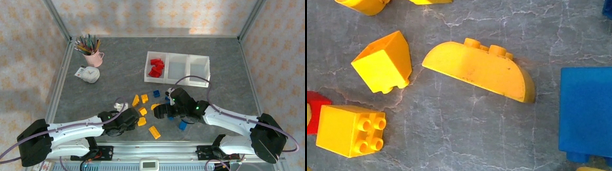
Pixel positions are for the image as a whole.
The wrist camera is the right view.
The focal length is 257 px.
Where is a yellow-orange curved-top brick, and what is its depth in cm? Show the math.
Location: (481, 67)
Endpoints: (476, 85), (491, 44)
Span in pixels = sqrt((491 - 476)^2 + (85 - 44)^2) = 44 px
True span ≈ 2.4 cm
Depth = focal length * true span / span in pixels = 257 * 2.4 / 44 = 14.0 cm
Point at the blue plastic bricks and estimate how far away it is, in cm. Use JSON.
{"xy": [602, 114], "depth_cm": 10.8}
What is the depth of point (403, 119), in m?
0.196
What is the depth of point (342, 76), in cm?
23.4
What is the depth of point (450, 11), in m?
0.185
